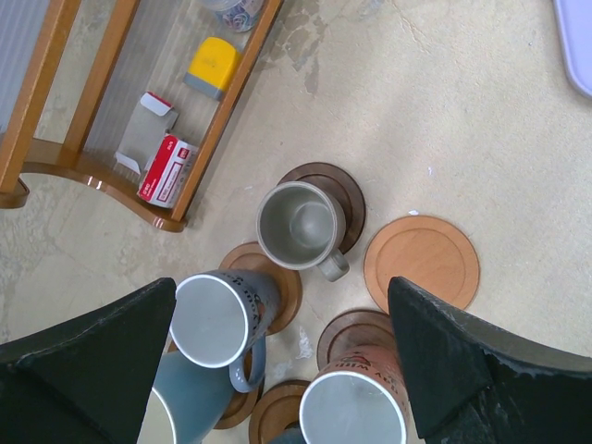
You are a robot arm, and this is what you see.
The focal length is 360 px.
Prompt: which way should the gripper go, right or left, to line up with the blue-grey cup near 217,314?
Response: left

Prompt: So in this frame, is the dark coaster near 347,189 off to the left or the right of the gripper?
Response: right

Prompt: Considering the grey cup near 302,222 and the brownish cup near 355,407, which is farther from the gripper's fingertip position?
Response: grey cup

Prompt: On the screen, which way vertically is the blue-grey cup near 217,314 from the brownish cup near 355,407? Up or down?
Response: up

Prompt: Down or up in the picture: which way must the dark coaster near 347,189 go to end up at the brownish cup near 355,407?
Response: down

